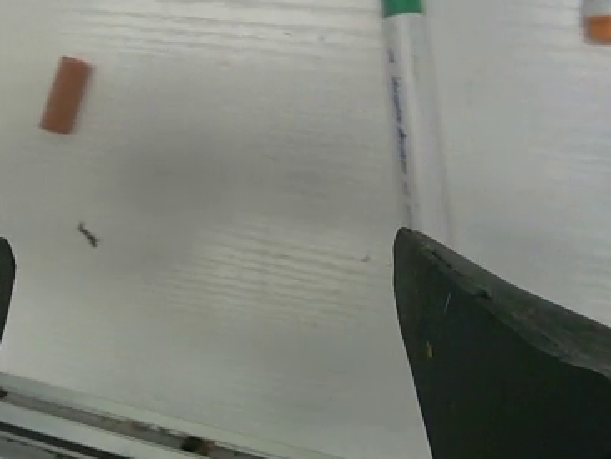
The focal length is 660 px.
- far object the point at <513, 181> vs the point at <152, 301>: The point at <152, 301>
- Distance (the point at <272, 157>, the point at <364, 264>): 2 in
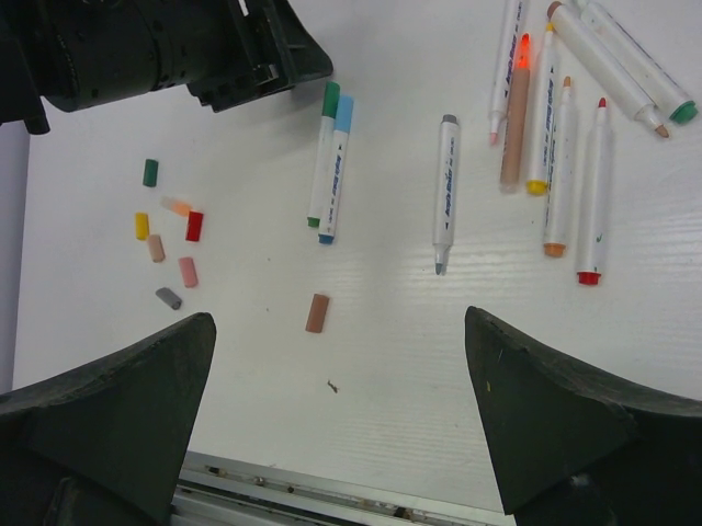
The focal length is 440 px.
- far object the point at <120, 125> vs the point at <24, 213>: The point at <24, 213>
- Distance (the point at <552, 197>, the point at <24, 213>): 30 in
